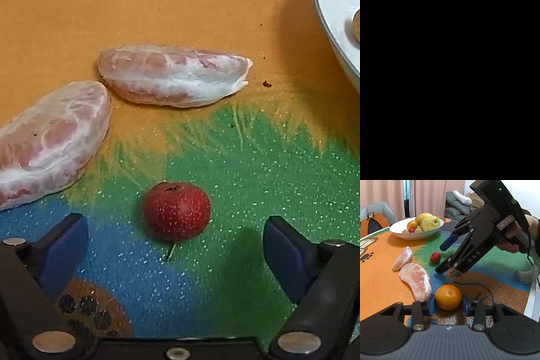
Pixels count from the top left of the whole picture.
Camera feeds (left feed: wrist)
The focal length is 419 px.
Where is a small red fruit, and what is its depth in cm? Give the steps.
Pixel: (177, 209)
Endpoints: (142, 212), (211, 212)
Size in pixels = 211 - 142 = 69 px
Real size ≈ 2.7 cm
Distance from the camera = focal length · real size / size in pixels = 419 · 2.7 / 69 = 16.4 cm
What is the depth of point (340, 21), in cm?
24.2
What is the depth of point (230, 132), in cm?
20.2
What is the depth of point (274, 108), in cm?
21.4
